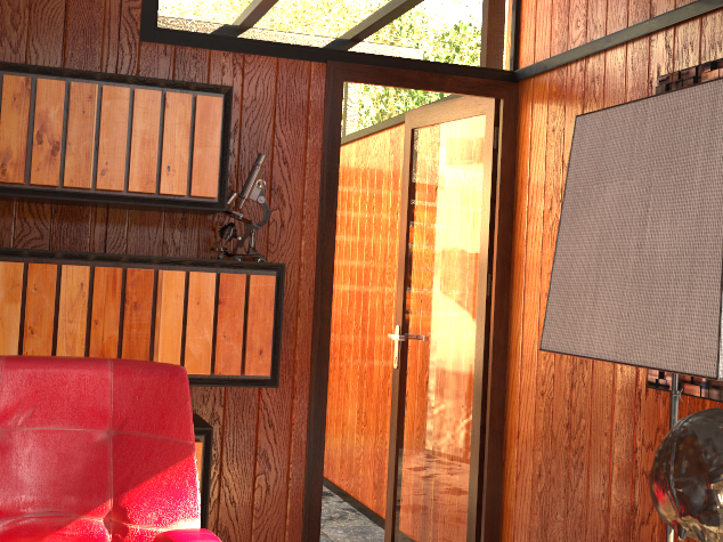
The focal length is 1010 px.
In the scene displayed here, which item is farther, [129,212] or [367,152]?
[367,152]

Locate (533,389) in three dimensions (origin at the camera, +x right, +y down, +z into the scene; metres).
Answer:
(0.60, 0.41, 3.56)

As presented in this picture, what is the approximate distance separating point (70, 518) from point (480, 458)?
1933mm

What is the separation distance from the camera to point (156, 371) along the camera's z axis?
2.23 metres

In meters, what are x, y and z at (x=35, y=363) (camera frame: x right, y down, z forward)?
(-0.72, 0.20, 2.22)

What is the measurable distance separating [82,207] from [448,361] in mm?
1563

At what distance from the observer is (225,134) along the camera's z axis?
3117 mm

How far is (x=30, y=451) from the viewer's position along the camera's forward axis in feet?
7.24

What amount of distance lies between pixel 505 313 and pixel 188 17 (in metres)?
1.55

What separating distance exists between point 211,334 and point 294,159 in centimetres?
75

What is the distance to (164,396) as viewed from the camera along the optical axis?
7.23 ft

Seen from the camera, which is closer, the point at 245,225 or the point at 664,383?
the point at 664,383

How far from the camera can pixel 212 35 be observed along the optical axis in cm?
341

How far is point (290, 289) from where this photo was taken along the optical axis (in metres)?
3.49

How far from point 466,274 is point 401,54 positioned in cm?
89

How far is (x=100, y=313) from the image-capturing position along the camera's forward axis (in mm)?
2975

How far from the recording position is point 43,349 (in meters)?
2.93

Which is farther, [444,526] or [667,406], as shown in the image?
[444,526]

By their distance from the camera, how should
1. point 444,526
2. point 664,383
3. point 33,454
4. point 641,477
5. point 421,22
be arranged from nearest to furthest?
1. point 33,454
2. point 664,383
3. point 641,477
4. point 421,22
5. point 444,526

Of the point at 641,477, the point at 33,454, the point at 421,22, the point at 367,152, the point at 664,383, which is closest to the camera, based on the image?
the point at 33,454

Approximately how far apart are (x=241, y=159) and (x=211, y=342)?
0.70 m

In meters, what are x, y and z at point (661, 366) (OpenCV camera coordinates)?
(0.28, 0.09, 0.97)

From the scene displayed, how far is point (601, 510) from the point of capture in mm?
3121
